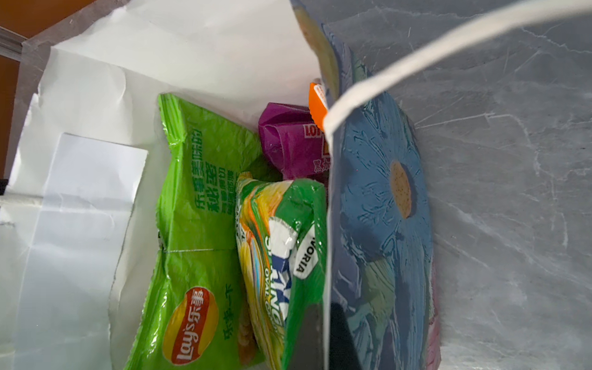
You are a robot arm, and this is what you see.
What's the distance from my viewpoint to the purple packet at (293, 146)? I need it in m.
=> 0.214 m
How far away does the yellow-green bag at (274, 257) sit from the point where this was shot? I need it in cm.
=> 15.3 cm
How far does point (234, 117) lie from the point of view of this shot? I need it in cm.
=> 21.6 cm
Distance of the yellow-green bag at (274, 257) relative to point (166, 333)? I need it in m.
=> 0.077 m
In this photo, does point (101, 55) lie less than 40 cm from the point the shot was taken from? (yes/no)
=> yes
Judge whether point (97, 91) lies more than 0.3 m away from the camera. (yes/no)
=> no
